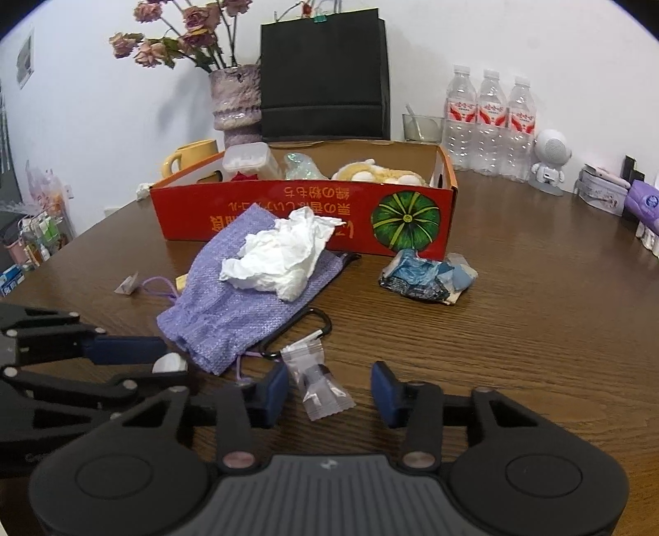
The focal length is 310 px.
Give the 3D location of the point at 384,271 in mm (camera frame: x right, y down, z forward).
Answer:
(44, -21, 248)

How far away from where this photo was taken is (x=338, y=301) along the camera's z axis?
233 millimetres

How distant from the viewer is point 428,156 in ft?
1.345

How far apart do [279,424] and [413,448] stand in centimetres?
10.8

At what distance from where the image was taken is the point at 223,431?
0.066m

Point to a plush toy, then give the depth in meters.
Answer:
(379, 173), 0.324 meters

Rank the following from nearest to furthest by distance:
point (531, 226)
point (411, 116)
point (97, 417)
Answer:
point (97, 417), point (531, 226), point (411, 116)

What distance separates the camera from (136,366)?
0.603 feet

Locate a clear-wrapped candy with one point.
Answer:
(319,382)

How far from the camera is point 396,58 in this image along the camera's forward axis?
19.47 inches

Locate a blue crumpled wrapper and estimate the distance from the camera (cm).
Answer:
(426,276), 22.6 cm

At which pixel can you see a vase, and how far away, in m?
(237, 103), 0.549 m

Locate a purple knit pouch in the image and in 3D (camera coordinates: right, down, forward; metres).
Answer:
(247, 297), at (-0.059, 0.000, 0.211)

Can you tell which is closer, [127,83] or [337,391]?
[337,391]

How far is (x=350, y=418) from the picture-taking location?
0.154 m

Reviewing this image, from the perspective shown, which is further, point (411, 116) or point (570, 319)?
point (411, 116)

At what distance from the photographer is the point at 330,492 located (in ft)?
0.155

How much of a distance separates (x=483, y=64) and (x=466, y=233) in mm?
452

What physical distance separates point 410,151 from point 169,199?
0.339 metres

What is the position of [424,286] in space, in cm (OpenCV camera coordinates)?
(7.0, -0.8, 22.3)

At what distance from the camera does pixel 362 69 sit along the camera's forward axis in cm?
44.2

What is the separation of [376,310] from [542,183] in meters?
0.544

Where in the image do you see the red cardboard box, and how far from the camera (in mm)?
(266, 203), 277 mm
